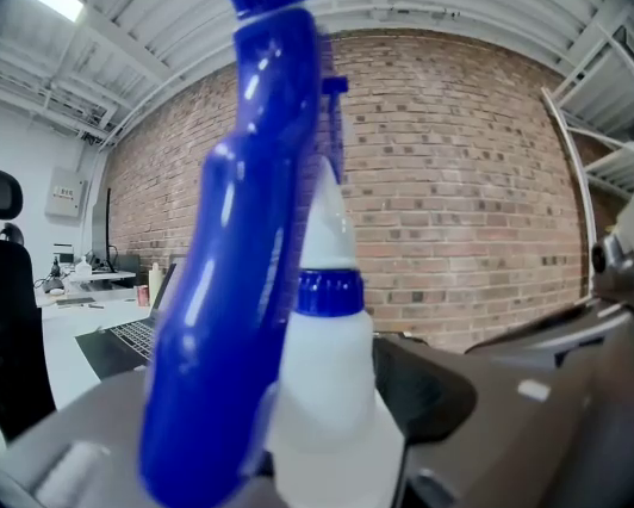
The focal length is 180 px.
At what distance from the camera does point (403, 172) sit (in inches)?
24.32

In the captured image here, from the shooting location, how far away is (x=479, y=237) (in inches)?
21.42

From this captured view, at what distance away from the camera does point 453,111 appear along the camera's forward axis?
564 millimetres

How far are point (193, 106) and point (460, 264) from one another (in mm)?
1801

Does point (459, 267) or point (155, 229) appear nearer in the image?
point (459, 267)

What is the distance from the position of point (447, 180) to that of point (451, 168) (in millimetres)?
59

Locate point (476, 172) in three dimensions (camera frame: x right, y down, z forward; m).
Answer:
(0.645, -0.331, 0.548)

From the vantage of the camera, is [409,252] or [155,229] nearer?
[409,252]

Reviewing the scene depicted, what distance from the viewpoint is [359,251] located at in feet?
2.112

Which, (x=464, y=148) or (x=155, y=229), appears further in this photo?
(x=155, y=229)

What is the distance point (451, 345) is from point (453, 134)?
33.93 inches

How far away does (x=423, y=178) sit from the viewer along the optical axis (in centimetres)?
59.9

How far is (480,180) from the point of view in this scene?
1.784 ft

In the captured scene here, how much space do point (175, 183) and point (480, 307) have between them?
5.400 ft

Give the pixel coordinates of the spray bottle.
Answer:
(335, 413)

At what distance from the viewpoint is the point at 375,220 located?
63.7cm

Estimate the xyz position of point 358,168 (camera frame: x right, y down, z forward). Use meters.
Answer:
(0.161, -0.336, 0.657)

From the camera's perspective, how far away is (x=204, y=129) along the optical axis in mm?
856
